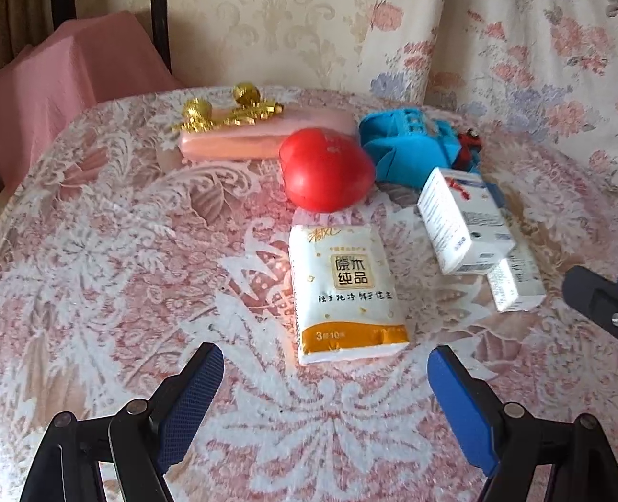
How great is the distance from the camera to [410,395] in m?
0.138

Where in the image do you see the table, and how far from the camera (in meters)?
[90,272], 0.163 meters

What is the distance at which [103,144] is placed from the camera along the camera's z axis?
248 mm

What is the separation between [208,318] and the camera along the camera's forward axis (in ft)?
0.508

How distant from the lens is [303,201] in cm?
17.9

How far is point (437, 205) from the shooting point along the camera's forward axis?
0.190m

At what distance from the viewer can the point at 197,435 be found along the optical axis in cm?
11.8

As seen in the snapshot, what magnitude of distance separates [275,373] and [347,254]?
0.237 ft

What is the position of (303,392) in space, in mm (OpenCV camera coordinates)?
(-3, 71, 137)

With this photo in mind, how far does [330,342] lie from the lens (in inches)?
4.98

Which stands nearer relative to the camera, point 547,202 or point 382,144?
point 382,144

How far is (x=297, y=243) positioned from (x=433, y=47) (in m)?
0.452

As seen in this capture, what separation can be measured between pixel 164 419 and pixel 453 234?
6.98 inches

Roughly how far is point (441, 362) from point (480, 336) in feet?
0.291

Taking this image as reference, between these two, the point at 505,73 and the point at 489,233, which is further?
the point at 505,73

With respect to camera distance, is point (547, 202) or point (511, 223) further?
point (547, 202)

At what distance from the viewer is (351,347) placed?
127 millimetres

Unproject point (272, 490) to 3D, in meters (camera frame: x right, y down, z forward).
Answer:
(-0.019, 0.113, 0.105)
